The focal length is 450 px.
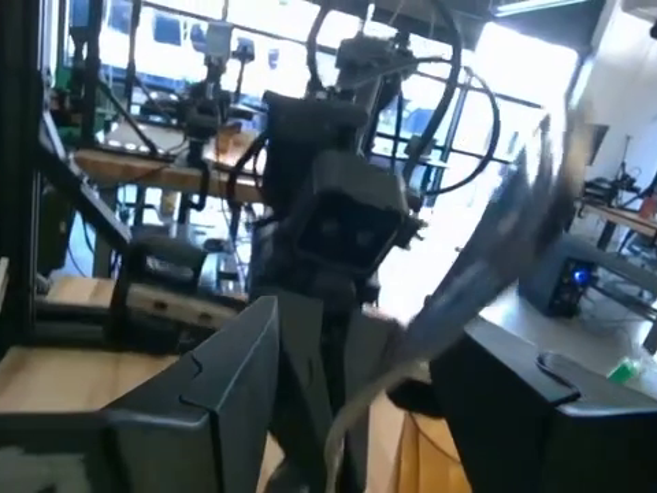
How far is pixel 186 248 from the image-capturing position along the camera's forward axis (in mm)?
195

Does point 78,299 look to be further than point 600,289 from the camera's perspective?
No

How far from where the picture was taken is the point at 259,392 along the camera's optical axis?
80 millimetres

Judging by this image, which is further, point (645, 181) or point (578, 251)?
point (645, 181)

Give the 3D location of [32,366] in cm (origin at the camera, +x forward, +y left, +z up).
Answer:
(47.2, 32.0, -12.9)

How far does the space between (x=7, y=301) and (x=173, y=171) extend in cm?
105.7

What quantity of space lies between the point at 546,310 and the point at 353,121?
353.1 centimetres

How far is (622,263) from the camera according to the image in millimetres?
3200

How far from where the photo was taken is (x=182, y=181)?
1.478 meters

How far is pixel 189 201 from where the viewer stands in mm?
1561

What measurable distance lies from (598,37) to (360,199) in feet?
16.424

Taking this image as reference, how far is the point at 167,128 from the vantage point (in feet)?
5.799

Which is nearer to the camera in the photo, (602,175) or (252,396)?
(252,396)

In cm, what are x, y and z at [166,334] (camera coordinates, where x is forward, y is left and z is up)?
(20.8, 7.6, -4.1)

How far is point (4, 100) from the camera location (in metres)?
0.403

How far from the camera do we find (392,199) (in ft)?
0.682
